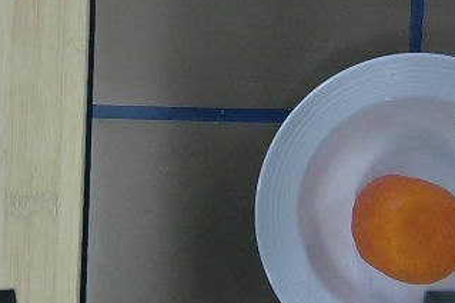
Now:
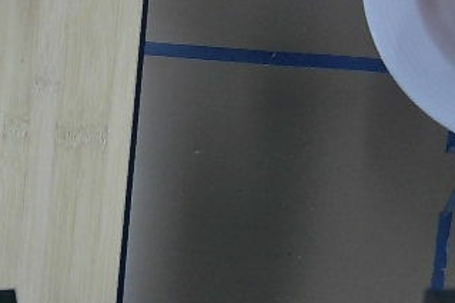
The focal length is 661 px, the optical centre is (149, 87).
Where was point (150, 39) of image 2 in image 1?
[97, 102]
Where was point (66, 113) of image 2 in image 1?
[15, 181]
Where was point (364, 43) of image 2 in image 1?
hidden
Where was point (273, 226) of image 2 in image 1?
[231, 286]
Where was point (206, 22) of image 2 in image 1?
[151, 82]
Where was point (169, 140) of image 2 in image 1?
[121, 203]
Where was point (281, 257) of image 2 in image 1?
out of view
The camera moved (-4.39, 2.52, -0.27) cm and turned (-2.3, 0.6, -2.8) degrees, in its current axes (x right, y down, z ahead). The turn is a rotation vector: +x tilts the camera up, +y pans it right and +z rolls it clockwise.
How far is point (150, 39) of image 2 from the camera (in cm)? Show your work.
In image 1: (97, 102)
Lens distortion: small
Without the rotation = (97, 102) rotated by (2.3, -0.6, 2.8) degrees = (90, 73)
Shift in x = 90 - 150 = -60 px
Pixels from centre = 90 - 149 = -59 px
Depth = (focal length * move right - pixels from centre * move ahead) / shift = (661 * (-4.39) - (-59) * (-0.27)) / (-60) = (-2901.79 - 15.93) / (-60) = -2917.72 / (-60) = 48.6 cm
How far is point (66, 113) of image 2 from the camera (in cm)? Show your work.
In image 1: (15, 181)
Lens distortion: small
Without the rotation = (15, 181) rotated by (2.3, -0.6, 2.8) degrees = (5, 147)
Shift in x = 5 - 66 = -61 px
Pixels from centre = 5 - 149 = -144 px
Depth = (focal length * move right - pixels from centre * move ahead) / shift = (661 * (-4.39) - (-144) * (-0.27)) / (-61) = (-2901.79 - 38.88) / (-61) = -2940.67 / (-61) = 48.2 cm
